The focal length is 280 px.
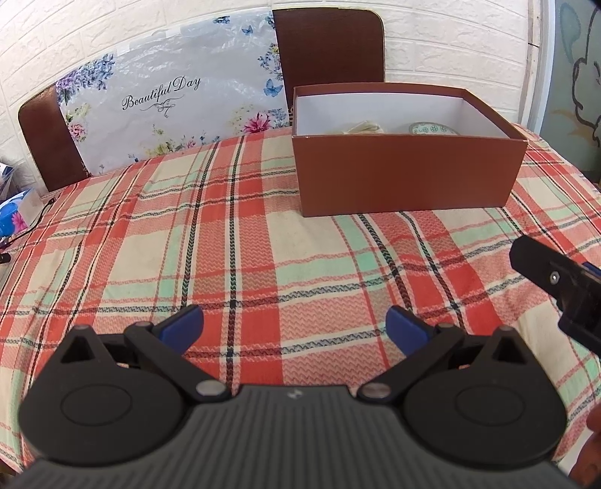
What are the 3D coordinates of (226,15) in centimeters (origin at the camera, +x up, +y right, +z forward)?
(41.1, -11.9, 37.9)

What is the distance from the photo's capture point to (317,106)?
0.390 metres

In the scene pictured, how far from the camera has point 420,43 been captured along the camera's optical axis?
443 mm

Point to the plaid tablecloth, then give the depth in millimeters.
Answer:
[225, 245], 301 millimeters

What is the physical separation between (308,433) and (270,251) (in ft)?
0.813

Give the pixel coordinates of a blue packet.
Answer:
(15,214)

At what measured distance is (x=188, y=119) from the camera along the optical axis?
19.29 inches

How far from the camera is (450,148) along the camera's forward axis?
245mm

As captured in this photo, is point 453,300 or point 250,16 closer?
point 453,300

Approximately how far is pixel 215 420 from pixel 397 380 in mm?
43

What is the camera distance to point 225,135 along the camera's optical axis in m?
0.527

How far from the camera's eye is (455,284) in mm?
232

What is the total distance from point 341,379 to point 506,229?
0.271 m

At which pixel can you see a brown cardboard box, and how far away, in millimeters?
(406,173), 273 millimeters

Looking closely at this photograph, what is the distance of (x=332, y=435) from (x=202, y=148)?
1.734 ft

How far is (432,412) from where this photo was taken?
0.045 m

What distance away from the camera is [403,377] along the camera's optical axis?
0.197 feet

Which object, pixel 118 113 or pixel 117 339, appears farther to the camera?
pixel 118 113

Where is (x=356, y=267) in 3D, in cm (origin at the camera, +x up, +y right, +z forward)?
(-2.4, 6.2, 26.3)

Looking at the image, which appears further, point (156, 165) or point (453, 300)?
point (156, 165)
